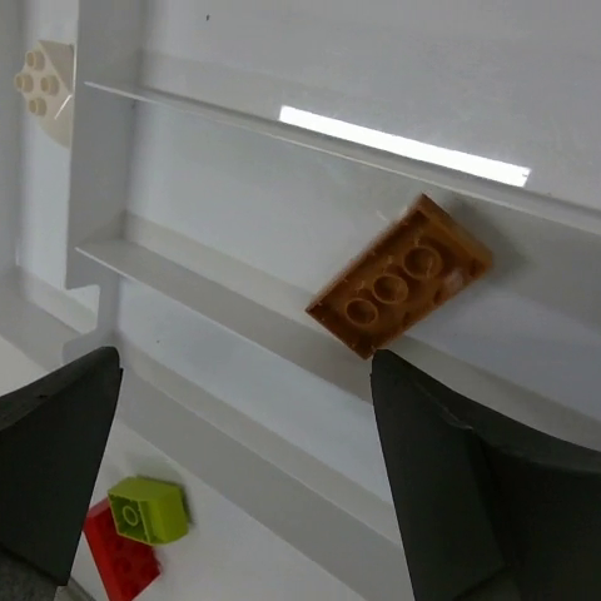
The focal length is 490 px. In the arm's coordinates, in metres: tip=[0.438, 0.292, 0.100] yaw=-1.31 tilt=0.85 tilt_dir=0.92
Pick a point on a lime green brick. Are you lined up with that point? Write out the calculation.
Lime green brick: at (149, 513)
Where the gripper would land if it went straight down: (323, 322)
Offset right in the image ~ -0.119 m
Offset up in the image ~ -0.145 m
Image right, in the arm's axes = (cos(yaw), sin(yaw)) = (cos(-1.31), sin(-1.31)) = (0.258, -0.966)
Image up, in the arm's axes = (-sin(yaw), cos(yaw)) = (0.966, 0.258)
Move = offset right * image right + offset up * image up = -0.119 * (0.258, -0.966) + (-0.145) * (0.966, 0.258) = (-0.171, 0.078) m
Target = tip + move = (0.438, 0.292) + (-0.171, 0.078) = (0.267, 0.370) m
Length of the move = sqrt((-0.171)**2 + 0.078**2) = 0.188 m
Lined up (within 0.02 m)? 0.188 >= 0.02, so no
